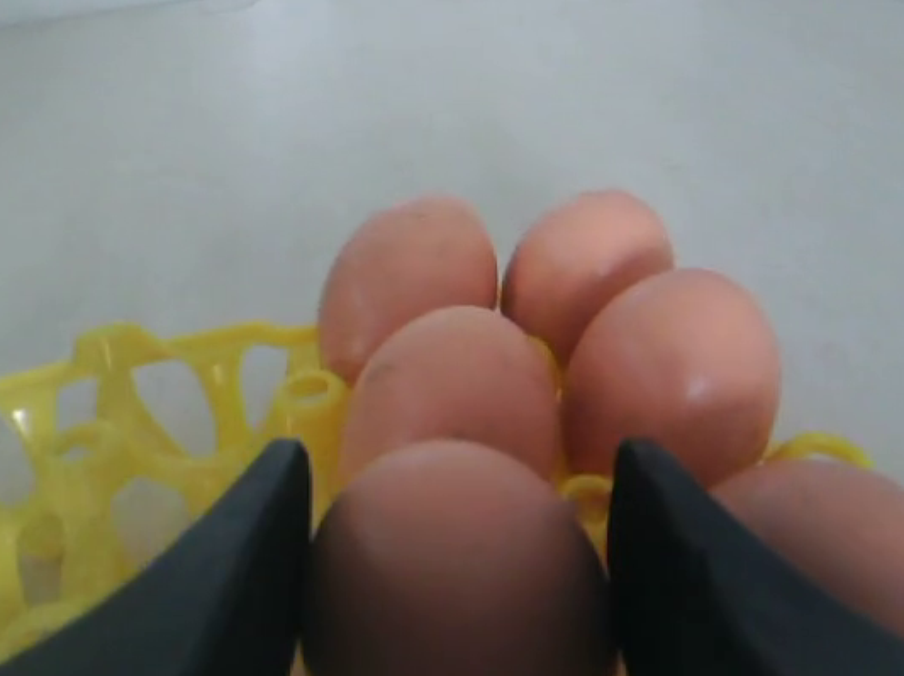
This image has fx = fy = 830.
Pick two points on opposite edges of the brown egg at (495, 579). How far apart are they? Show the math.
True span ≈ 3.6 cm
Opposite edges: (309, 579), (604, 579)
Apparent span = 604 - 309 = 295 px
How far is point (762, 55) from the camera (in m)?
0.487
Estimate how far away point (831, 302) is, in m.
0.280
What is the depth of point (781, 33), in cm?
51.9
